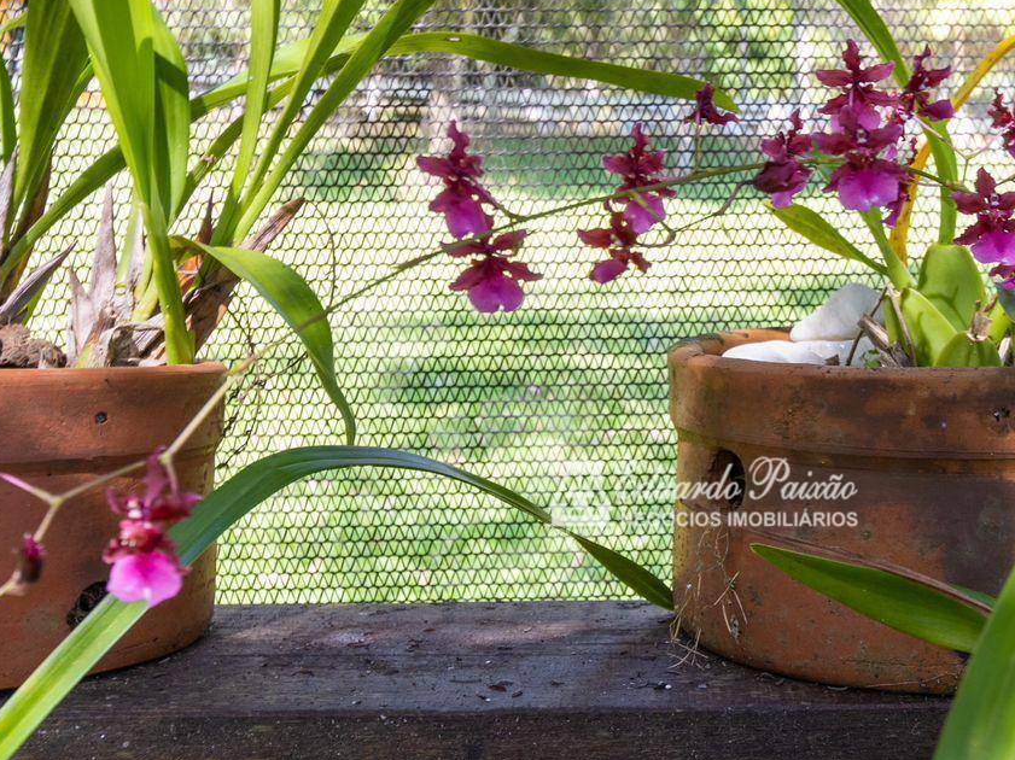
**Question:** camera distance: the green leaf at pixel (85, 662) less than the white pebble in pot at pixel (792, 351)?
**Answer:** Yep

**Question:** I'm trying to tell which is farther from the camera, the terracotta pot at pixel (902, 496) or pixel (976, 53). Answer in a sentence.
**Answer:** That would be pixel (976, 53).

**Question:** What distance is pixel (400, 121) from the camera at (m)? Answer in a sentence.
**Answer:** It's 0.828 meters away.

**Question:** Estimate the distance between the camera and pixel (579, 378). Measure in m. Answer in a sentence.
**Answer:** That's 0.855 meters.

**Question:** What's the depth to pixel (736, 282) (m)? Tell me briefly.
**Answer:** 0.867 meters or so.

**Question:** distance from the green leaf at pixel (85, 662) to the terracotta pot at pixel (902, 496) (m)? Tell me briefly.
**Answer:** Just about 0.287 meters.

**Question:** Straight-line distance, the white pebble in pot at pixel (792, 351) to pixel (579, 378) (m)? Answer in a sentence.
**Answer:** My estimate is 0.183 meters.

